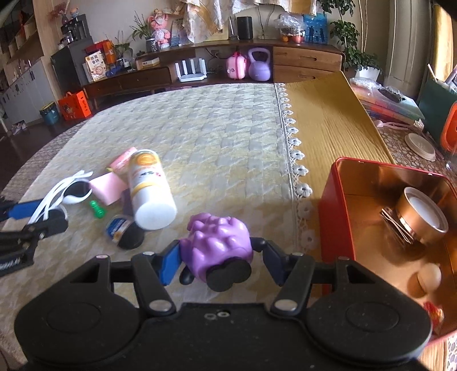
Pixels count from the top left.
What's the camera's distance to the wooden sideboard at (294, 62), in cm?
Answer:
Around 124 centimetres
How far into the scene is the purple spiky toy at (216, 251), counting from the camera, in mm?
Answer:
Around 120 millimetres
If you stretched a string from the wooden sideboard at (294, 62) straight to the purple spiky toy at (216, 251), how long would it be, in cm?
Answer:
Around 156 centimetres
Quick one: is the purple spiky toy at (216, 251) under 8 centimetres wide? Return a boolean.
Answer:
True
